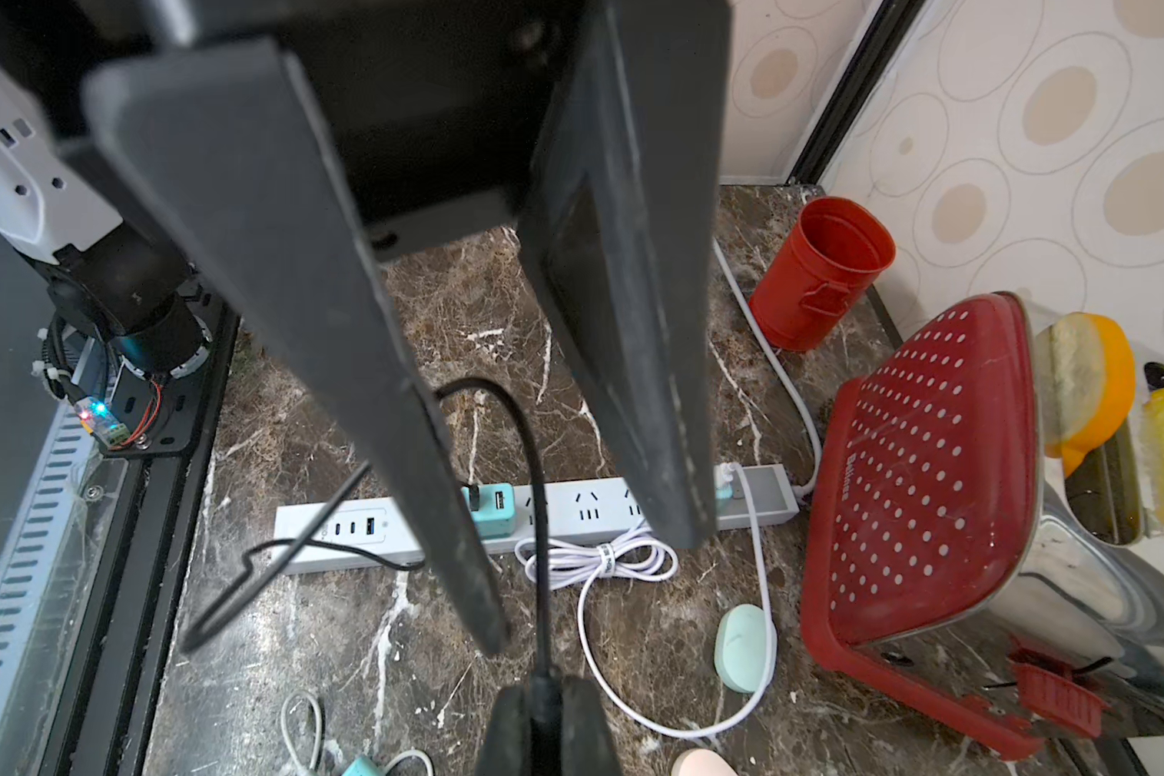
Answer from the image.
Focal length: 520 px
<question>How far is it from the red perforated tray at (928, 479) over to the teal adapter at (494, 509)? Answer in a sentence.</question>
<answer>Measured point to point, the red perforated tray and the teal adapter are 29.1cm apart.</answer>
<question>Is the red cup small enough across to fit a 7cm opening? True or false?</question>
<answer>False</answer>
<question>Give the depth of the grey power strip relative to the camera. Answer in a sentence.</question>
<answer>The camera sees the grey power strip at a depth of 42.3cm.</answer>
